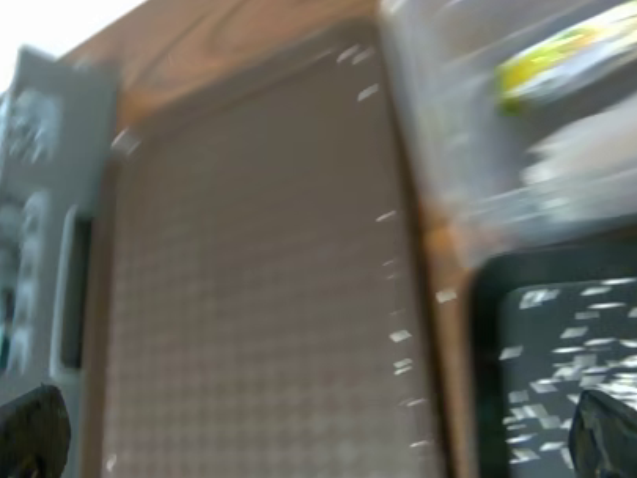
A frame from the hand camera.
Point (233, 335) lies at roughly 36.3 centimetres from the camera.
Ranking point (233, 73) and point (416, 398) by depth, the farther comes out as point (233, 73).
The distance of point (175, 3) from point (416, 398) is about 44.2 centimetres.
